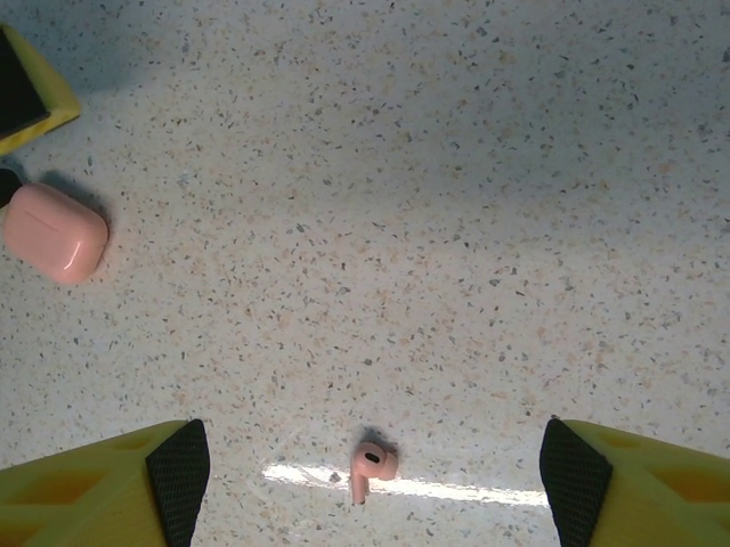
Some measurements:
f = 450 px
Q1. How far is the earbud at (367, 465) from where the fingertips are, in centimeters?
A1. 12.4 cm

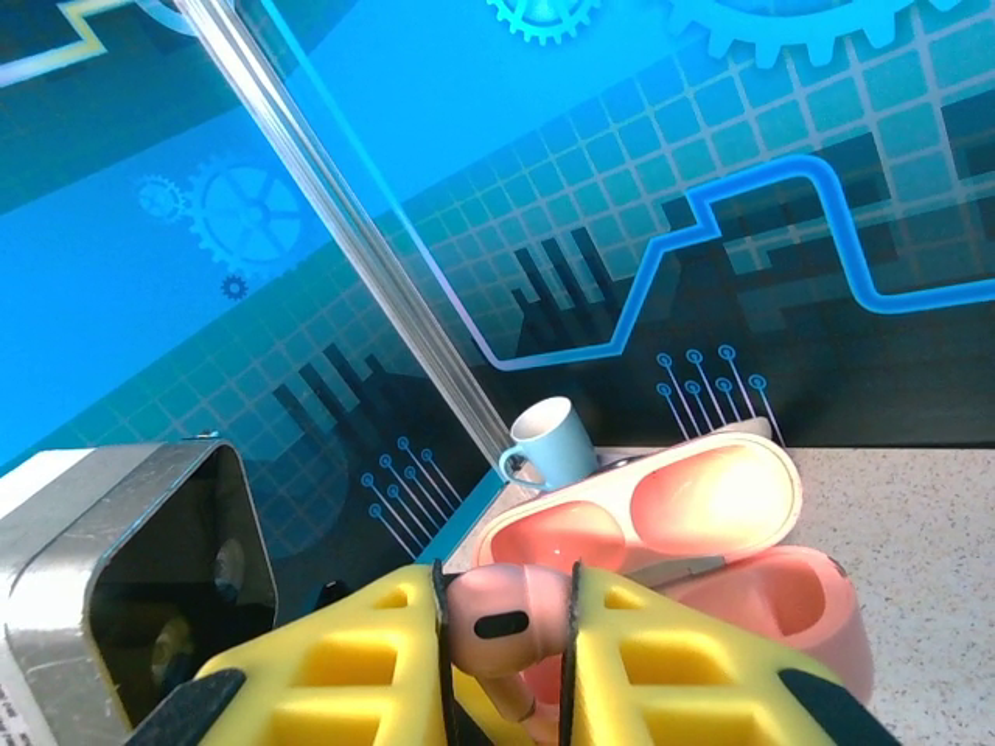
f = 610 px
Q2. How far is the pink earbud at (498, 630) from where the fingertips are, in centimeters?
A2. 1.4 cm

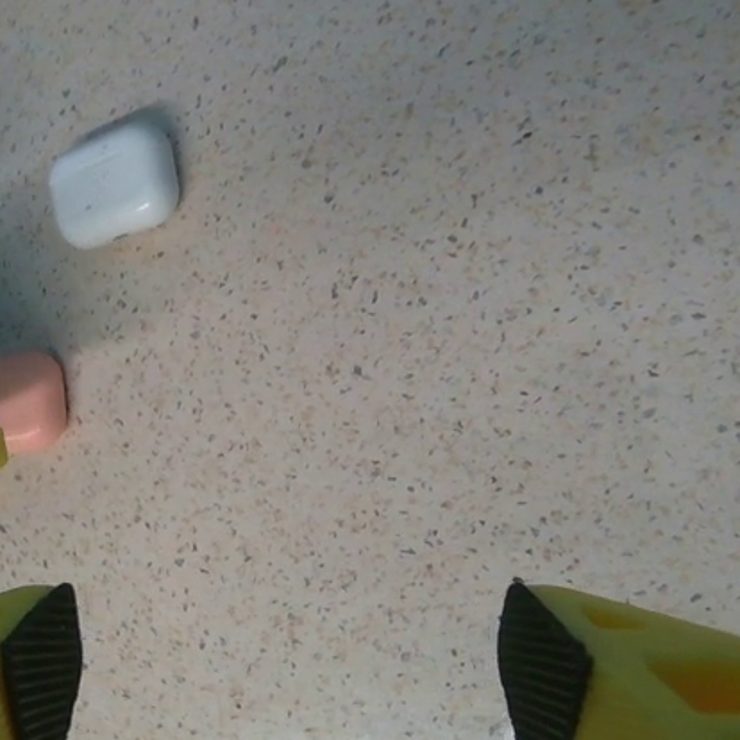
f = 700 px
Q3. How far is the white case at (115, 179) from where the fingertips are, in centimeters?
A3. 23.3 cm

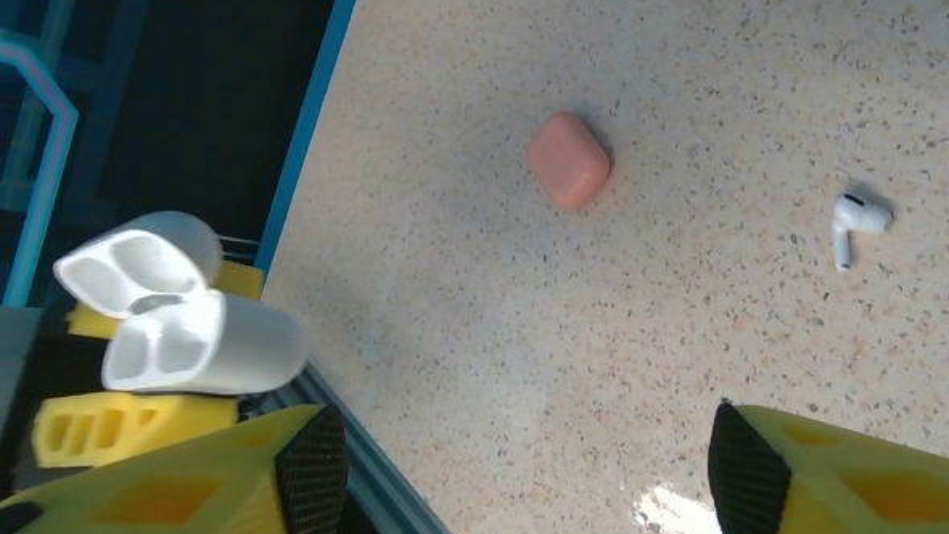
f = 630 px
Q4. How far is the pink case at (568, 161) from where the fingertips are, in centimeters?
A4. 28.6 cm

